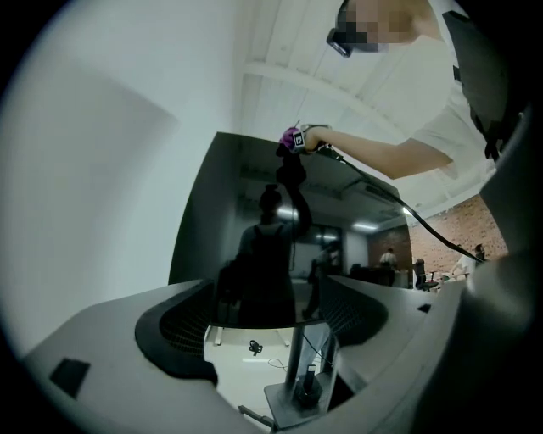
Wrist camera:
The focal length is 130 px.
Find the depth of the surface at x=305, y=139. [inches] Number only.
15.4
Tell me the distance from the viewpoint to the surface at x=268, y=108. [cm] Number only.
129.8
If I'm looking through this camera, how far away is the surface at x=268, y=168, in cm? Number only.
46.7
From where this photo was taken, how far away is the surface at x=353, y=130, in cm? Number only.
141.8
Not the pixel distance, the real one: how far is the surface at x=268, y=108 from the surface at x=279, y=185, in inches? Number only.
58.9
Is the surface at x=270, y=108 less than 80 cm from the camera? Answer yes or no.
No
